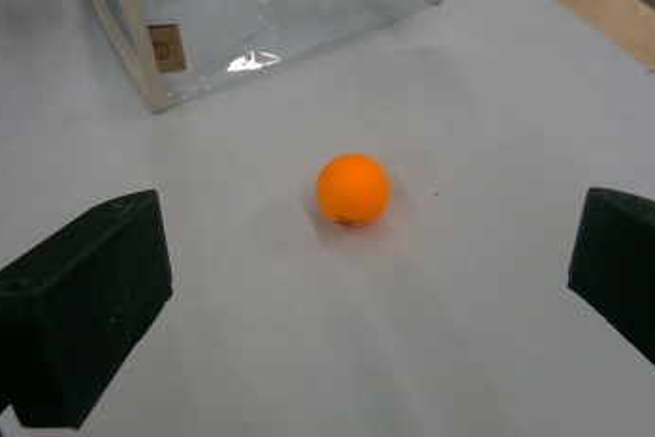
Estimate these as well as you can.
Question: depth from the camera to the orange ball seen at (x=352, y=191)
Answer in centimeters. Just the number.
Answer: 20.9

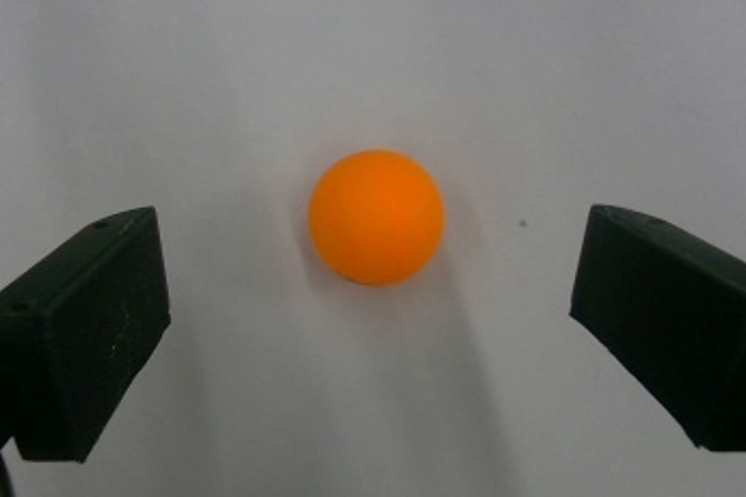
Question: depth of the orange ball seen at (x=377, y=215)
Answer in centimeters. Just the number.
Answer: 12.4

